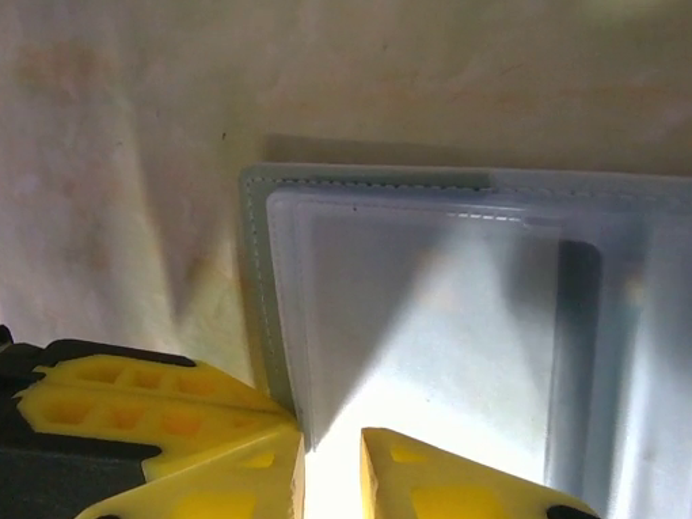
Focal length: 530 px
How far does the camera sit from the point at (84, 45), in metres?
0.159

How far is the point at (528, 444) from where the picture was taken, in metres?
0.092

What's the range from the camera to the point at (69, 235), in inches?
7.9

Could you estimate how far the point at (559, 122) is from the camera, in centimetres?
8.4

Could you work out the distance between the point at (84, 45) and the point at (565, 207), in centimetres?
15.2

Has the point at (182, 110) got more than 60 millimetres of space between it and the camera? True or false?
True

